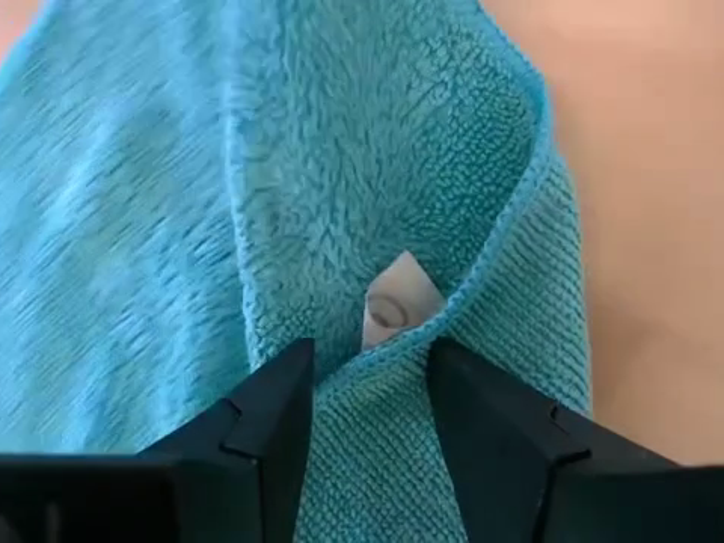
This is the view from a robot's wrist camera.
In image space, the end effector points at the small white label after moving up.
